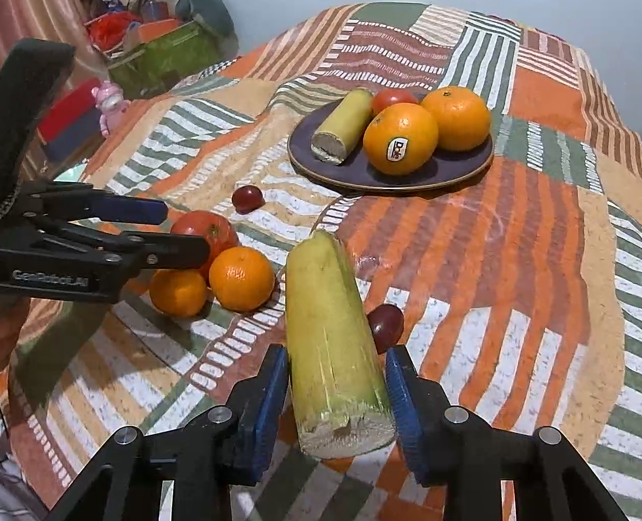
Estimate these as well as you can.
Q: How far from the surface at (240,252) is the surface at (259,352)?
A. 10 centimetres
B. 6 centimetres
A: B. 6 centimetres
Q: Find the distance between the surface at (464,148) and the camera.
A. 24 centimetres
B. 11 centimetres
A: A. 24 centimetres
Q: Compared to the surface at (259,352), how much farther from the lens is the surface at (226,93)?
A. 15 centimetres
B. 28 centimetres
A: B. 28 centimetres
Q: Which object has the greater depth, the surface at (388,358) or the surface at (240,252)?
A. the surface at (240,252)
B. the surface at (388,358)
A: A. the surface at (240,252)
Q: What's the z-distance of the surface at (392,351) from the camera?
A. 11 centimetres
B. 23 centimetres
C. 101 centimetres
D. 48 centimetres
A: A. 11 centimetres
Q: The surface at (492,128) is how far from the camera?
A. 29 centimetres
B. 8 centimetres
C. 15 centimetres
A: A. 29 centimetres
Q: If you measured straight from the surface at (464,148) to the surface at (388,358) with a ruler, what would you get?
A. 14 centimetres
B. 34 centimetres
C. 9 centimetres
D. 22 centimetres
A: D. 22 centimetres
